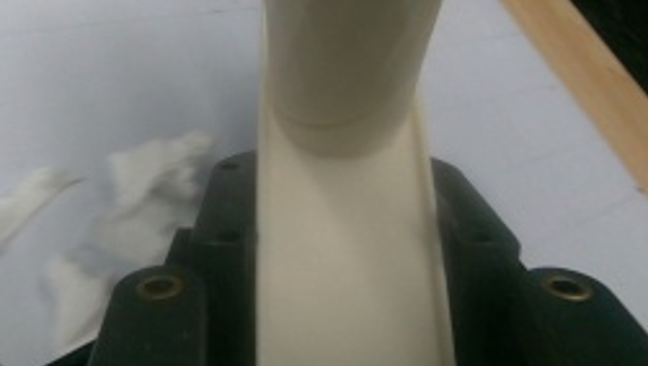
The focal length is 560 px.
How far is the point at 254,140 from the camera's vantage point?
17.6cm

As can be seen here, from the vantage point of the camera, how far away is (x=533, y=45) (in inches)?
10.77

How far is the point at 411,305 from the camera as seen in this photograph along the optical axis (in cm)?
8.1

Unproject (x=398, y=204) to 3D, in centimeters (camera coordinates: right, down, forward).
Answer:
(1.2, 0.3, 9.0)

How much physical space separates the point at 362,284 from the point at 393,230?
0.010 meters

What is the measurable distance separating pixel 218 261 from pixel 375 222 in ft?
0.083

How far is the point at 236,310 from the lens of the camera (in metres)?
0.079

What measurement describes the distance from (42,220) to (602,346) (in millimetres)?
124

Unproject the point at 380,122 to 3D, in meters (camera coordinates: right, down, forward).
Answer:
(0.009, -0.010, 0.094)

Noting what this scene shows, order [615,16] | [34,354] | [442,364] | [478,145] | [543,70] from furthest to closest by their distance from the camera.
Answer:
1. [615,16]
2. [543,70]
3. [478,145]
4. [34,354]
5. [442,364]

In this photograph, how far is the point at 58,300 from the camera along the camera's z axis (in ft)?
0.419

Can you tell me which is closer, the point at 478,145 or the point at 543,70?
the point at 478,145

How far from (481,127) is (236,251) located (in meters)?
0.167

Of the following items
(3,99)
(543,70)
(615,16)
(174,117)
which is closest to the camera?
(3,99)

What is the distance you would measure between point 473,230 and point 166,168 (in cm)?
9.9

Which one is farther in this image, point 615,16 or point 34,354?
point 615,16

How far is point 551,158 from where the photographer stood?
0.234m

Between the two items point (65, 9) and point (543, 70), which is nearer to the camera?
point (65, 9)

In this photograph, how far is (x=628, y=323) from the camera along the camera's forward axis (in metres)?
0.068

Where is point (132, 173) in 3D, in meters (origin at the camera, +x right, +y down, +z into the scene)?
(-0.053, -0.002, 0.152)

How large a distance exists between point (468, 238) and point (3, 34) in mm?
145

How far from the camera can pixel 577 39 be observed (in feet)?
1.072

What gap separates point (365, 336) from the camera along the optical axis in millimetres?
78
